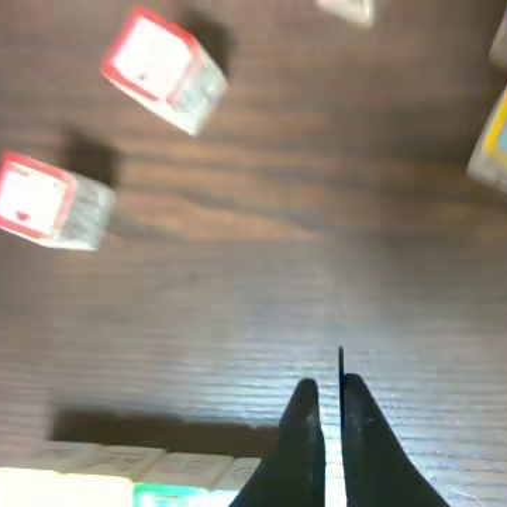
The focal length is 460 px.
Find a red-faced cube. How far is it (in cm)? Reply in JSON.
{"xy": [159, 65], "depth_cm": 17.8}
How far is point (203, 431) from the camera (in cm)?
19.8
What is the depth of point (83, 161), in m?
0.21
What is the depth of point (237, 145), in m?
0.20
